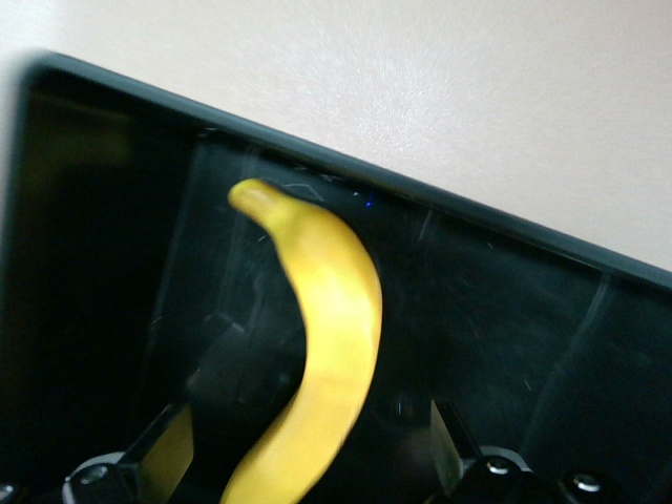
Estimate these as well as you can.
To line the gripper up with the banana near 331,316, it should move 0.7 cm to the right and 3.6 cm up.
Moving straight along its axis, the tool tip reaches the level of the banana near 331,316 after 1.1 cm.
